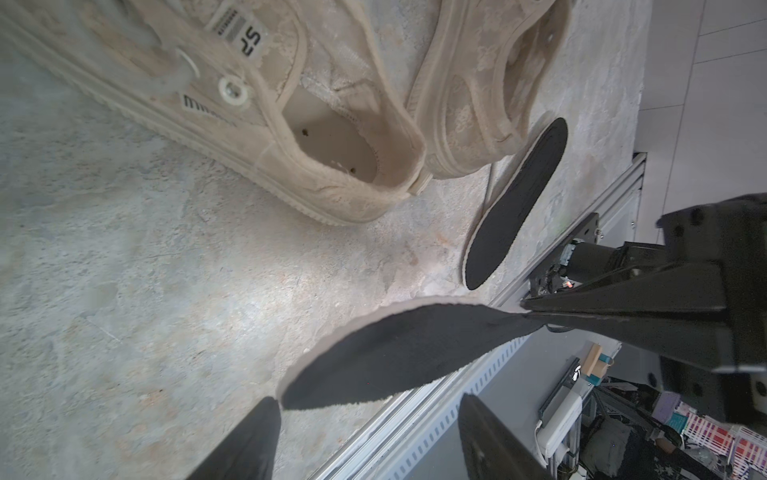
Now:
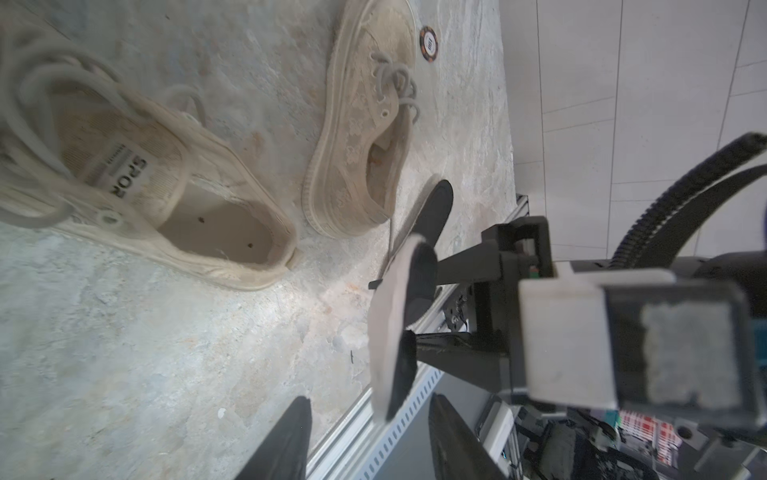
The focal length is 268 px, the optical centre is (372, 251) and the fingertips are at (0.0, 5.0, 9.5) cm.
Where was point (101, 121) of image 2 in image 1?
out of view
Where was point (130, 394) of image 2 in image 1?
[226, 320]
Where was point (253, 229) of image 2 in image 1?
[358, 150]
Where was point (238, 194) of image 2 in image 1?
[347, 101]
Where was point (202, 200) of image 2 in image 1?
[305, 107]
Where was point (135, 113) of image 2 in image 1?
out of view
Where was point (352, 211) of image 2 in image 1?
[473, 137]
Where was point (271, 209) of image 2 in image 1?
[393, 116]
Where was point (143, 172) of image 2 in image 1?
[257, 47]
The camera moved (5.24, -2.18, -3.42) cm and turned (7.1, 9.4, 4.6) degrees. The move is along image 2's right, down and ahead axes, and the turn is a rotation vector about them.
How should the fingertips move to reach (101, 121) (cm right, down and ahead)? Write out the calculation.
Same point in image 1: out of view, so can't triangulate
Depth ≈ 13.9 cm
Right of the camera ≈ -14.0 cm
Down from the camera ≈ -6.4 cm
From the fingertips = (right, down, depth) - fingertips = (-14.0, -6.4, 13.9) - (0.0, 5.0, 9.5) = (-14.0, -11.4, 4.4) cm
Between the fingers? no
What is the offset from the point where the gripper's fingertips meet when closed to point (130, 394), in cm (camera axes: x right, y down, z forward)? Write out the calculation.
Same point in image 1: (226, 320)
Lens distortion: small
With the camera's turn undone = (226, 320) rotated by (-7.1, -9.4, -4.6) degrees = (163, 383)
Shift in x = 163 - 130 = 33 px
Pixels from centre = 163 - 372 = -209 px
Depth = (focal length · move right - pixels from centre · move ahead) / shift = (268 · 5.24 - (-209) · (-3.42)) / 33 = (1404.32 - 714.78) / 33 = 689.54 / 33 = 20.9 cm
Right of the camera ≈ -18.9 cm
Down from the camera ≈ 10.4 cm
From the fingertips = (right, down, depth) - fingertips = (-18.9, 10.4, 20.9) - (0.0, 5.0, 9.5) = (-18.9, 5.4, 11.4) cm
Between the fingers? no
